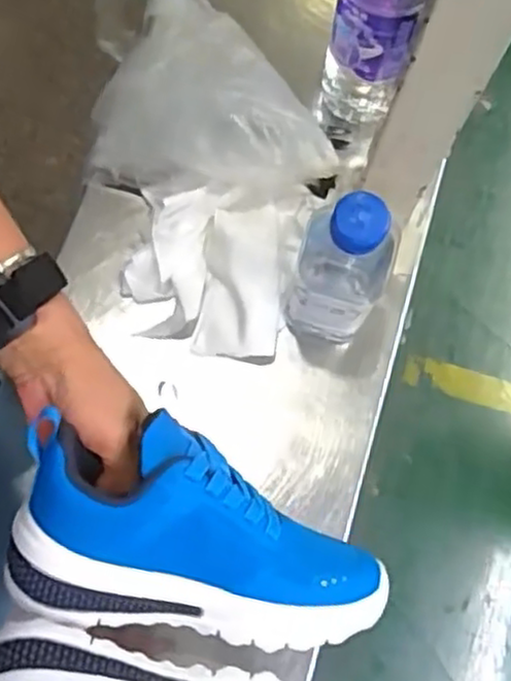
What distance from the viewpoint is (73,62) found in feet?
4.489

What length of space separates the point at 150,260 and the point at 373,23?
22.4 centimetres

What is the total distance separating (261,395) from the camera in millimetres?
530

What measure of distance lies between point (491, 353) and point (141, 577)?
13.07 inches

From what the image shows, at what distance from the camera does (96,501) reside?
364 millimetres

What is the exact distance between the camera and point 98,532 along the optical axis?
0.365 m

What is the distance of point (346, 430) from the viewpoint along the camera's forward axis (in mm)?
521

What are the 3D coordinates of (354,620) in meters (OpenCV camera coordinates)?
(0.051, 0.143, 0.384)

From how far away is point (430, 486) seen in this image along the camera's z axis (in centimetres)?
53.7

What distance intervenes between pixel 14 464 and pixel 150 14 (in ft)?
1.273

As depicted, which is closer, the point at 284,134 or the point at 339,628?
the point at 339,628

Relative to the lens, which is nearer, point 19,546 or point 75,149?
point 19,546

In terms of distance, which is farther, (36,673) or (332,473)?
(332,473)

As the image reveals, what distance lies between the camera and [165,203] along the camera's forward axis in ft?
1.756

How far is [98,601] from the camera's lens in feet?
1.206

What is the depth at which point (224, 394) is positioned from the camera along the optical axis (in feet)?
1.749

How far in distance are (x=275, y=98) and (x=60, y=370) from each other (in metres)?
0.249

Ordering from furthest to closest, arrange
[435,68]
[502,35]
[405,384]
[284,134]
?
[405,384] → [284,134] → [435,68] → [502,35]

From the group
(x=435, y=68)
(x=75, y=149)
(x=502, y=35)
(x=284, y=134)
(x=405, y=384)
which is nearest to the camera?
(x=502, y=35)

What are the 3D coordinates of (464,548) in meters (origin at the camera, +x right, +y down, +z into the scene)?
(0.146, 0.145, 0.525)

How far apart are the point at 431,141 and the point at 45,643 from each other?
0.324 m

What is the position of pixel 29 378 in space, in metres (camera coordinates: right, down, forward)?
(-0.124, 0.021, 0.396)

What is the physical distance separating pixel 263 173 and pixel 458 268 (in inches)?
7.32
